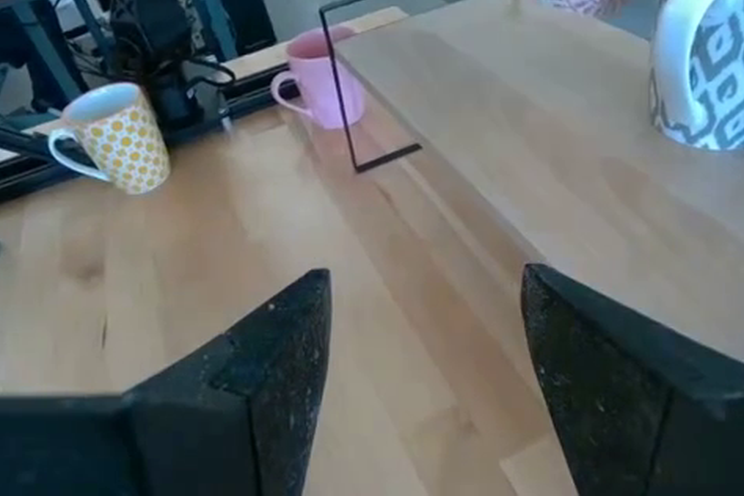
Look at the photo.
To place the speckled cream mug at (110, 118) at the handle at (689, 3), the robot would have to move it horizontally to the right in the image.
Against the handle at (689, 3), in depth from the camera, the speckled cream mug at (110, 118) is farther.
